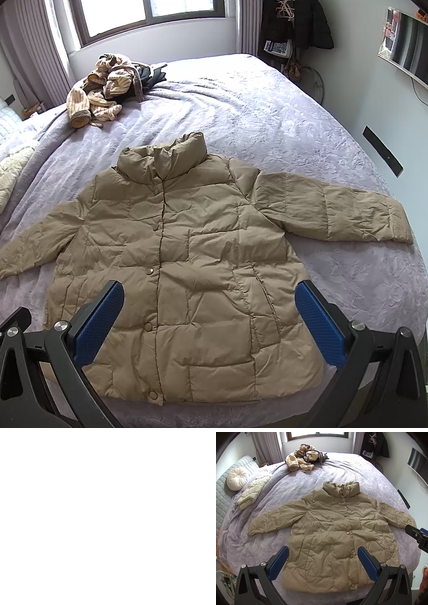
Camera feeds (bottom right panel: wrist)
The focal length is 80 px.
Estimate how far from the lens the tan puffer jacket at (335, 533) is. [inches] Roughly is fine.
14 in
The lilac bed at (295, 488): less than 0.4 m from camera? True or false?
False
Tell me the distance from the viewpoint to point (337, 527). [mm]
375 mm
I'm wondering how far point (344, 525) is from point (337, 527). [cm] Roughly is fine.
3 cm
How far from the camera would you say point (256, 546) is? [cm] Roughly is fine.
36 cm
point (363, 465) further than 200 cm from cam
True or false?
False
